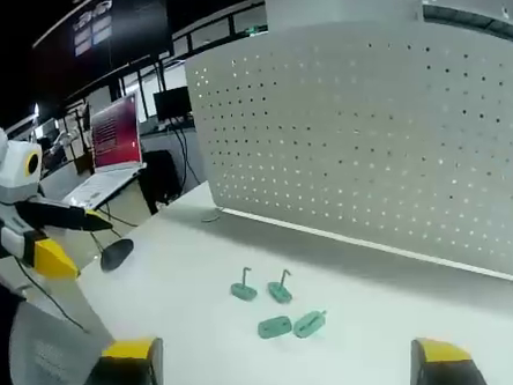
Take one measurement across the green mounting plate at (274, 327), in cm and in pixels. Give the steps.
Actual size ≈ 4.5 cm
Edge pixels: (257, 331), (290, 323)
Size in the image = sqrt((290 - 257)^2 + (331 - 323)^2) = 34 px
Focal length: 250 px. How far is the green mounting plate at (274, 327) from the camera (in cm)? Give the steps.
Distance = focal length * actual size / size in the image = 250 * 4.5 / 34 = 33.1 cm
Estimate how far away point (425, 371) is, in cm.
6.3
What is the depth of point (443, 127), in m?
0.256
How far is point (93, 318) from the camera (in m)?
0.327
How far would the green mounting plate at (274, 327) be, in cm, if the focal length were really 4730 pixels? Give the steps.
Distance = focal length * actual size / size in the image = 4730 * 4.5 / 34 = 626.0 cm
